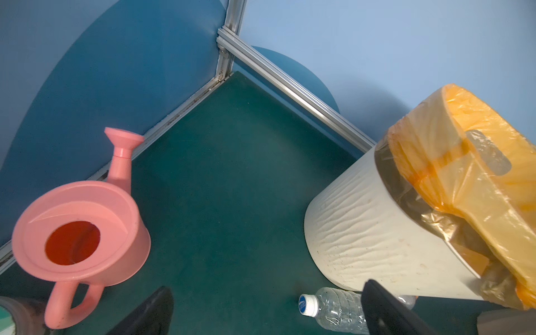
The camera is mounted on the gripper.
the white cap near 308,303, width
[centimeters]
3.4

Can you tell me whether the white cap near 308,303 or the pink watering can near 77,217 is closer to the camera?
pink watering can

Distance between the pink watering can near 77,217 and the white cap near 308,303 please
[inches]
12.9

